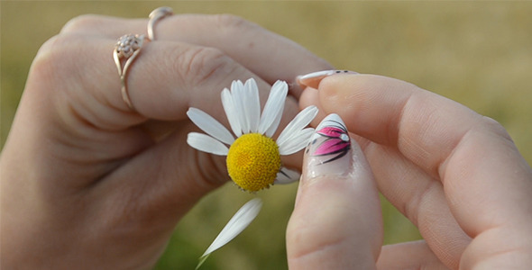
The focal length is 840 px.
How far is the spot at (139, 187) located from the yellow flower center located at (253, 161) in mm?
Just about 63 millimetres.

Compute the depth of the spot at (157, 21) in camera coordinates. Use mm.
It's about 252 millimetres away.

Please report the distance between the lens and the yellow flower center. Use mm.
It's about 199 millimetres away.

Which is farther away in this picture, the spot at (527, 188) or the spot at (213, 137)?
The spot at (213, 137).

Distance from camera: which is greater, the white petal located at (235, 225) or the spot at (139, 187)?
I think the spot at (139, 187).

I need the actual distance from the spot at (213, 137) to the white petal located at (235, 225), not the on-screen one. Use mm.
It comes to 25 millimetres.

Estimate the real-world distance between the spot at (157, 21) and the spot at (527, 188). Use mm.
Just about 130 millimetres.

